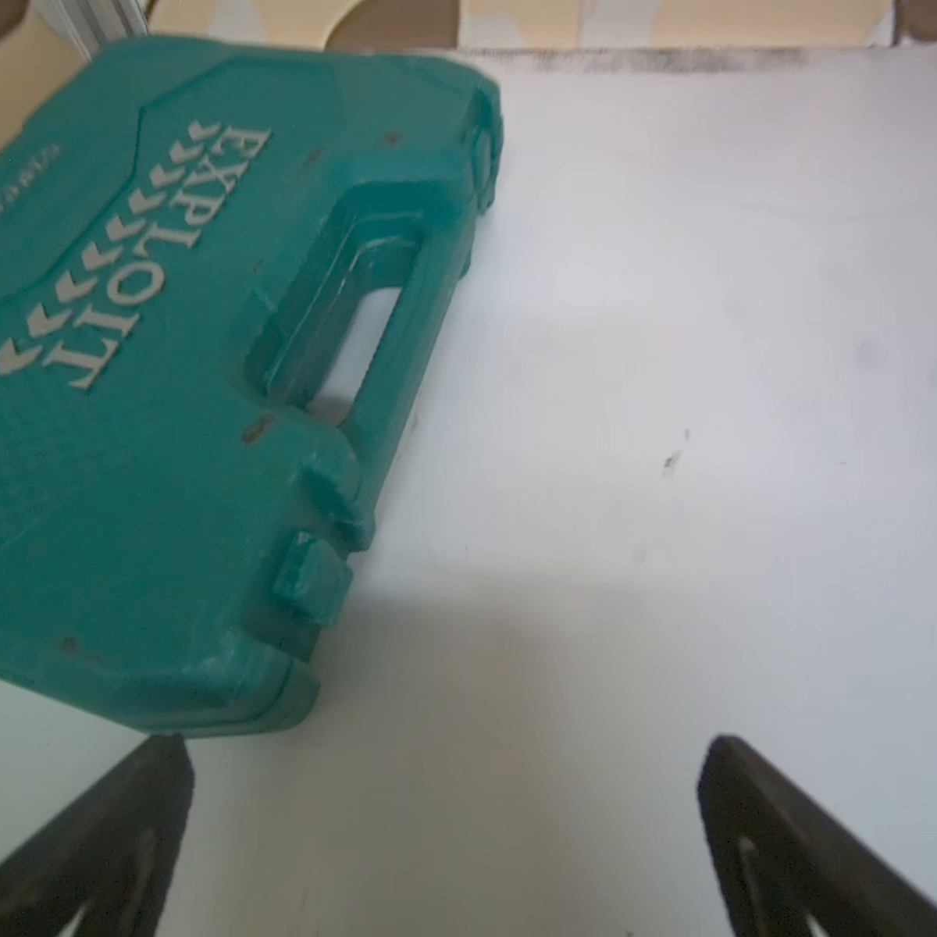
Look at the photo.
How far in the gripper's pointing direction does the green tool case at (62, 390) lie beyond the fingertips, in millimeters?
69 mm

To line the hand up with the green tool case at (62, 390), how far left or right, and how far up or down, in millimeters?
left: 101 mm and up: 42 mm

